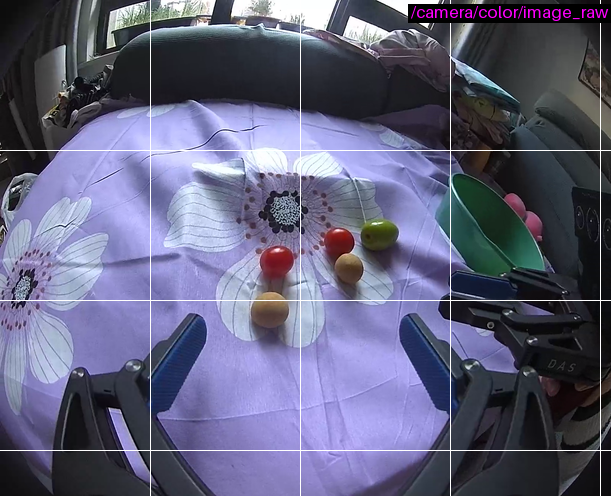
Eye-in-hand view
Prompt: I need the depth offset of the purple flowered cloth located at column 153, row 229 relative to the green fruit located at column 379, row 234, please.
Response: -5.6 centimeters.

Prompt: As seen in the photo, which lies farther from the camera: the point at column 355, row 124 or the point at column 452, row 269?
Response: The point at column 355, row 124.

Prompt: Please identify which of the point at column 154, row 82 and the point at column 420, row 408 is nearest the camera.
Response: The point at column 420, row 408.

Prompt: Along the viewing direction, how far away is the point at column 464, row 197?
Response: 31.5 centimeters.

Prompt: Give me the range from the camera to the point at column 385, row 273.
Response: 22.6 centimeters.

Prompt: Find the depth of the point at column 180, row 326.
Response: 9.2 centimeters.

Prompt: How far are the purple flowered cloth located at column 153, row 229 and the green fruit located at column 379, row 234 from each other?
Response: 21.3 centimeters.

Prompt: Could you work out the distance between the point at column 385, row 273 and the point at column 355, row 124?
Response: 41.4 centimeters.

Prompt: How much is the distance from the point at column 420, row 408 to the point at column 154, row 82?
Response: 71.0 centimeters.

